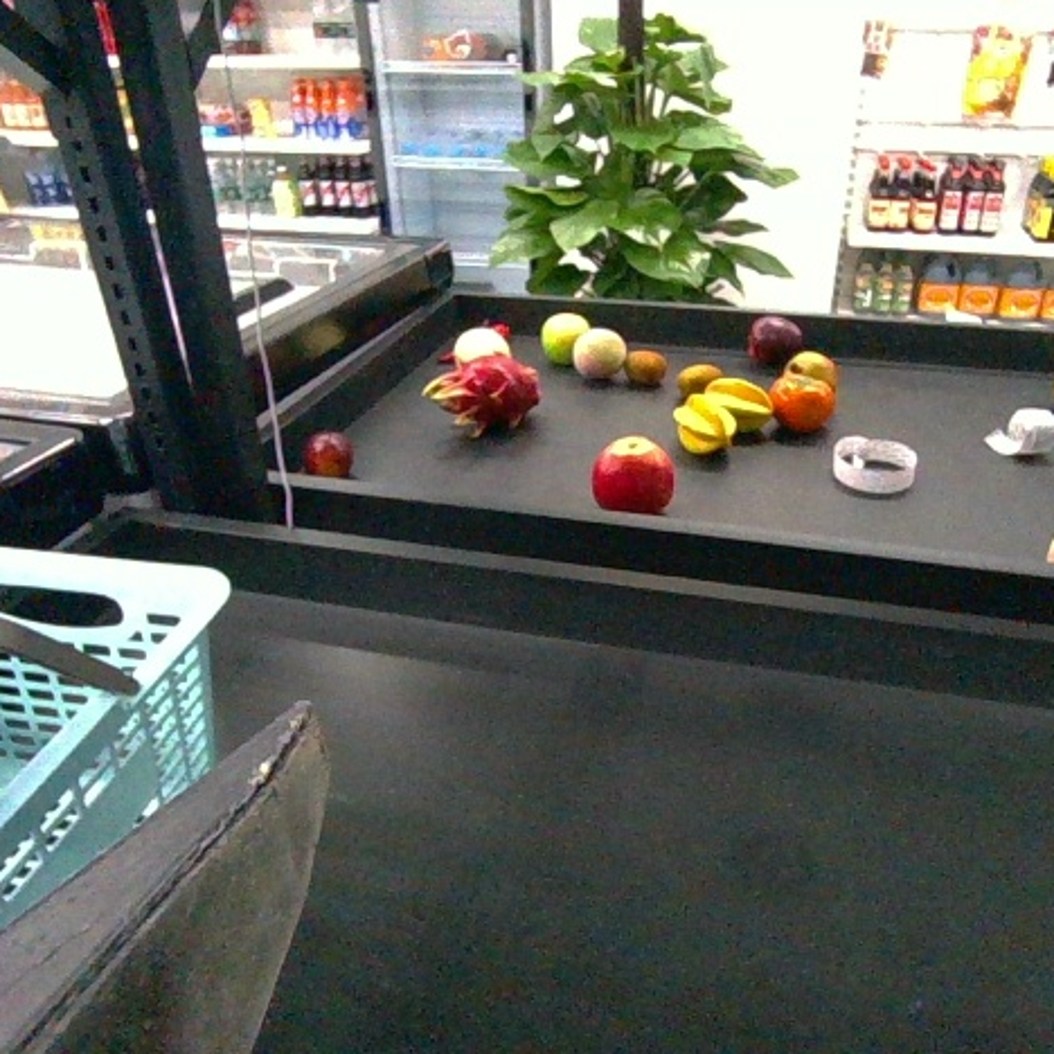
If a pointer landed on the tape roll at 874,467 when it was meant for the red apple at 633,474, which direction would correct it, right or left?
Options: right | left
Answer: left
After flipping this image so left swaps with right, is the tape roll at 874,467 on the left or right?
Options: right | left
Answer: left
